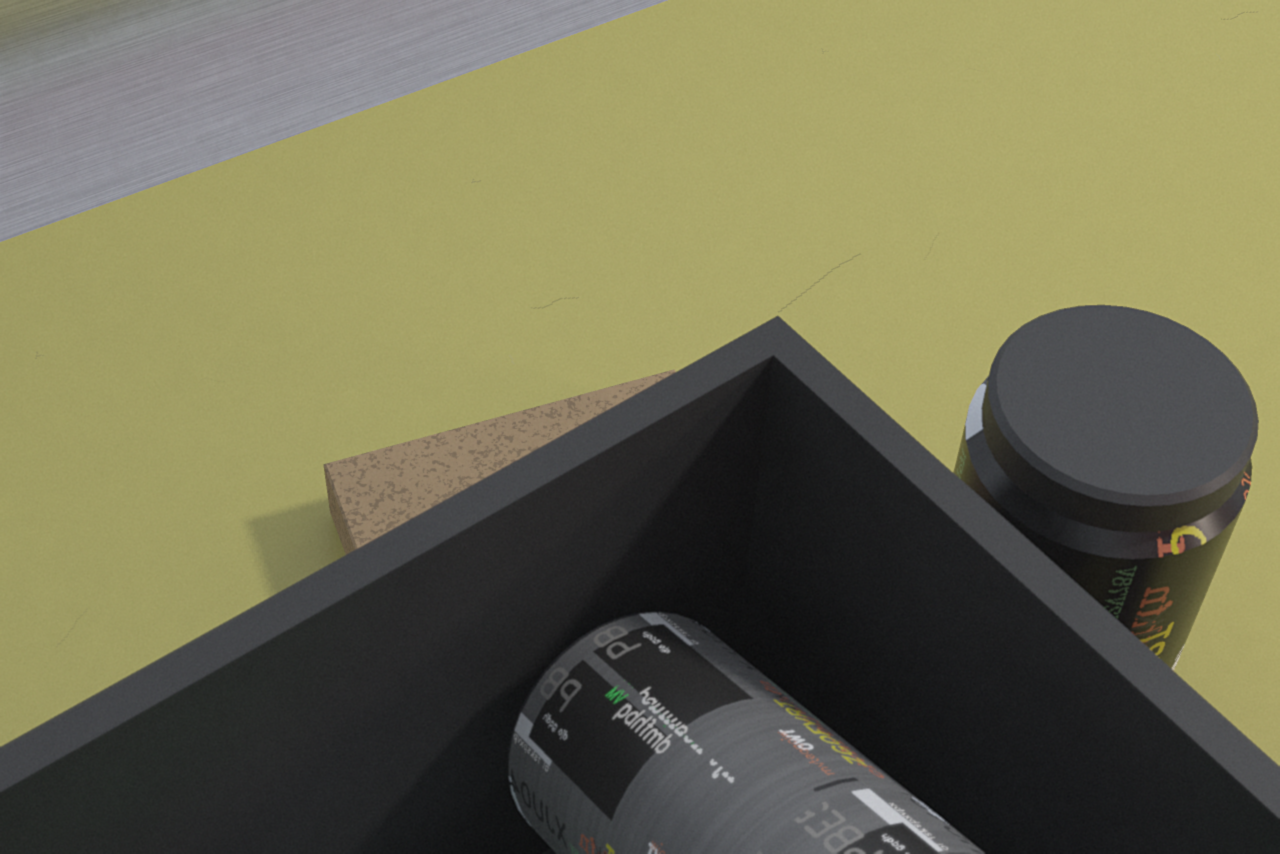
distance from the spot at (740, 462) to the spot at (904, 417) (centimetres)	20.4
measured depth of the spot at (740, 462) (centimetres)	49.1
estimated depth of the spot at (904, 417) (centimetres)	68.3
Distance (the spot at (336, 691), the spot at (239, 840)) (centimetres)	4.6
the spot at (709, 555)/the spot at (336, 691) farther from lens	spot at (709, 555)
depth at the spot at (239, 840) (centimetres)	45.3
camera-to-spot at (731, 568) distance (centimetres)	52.5
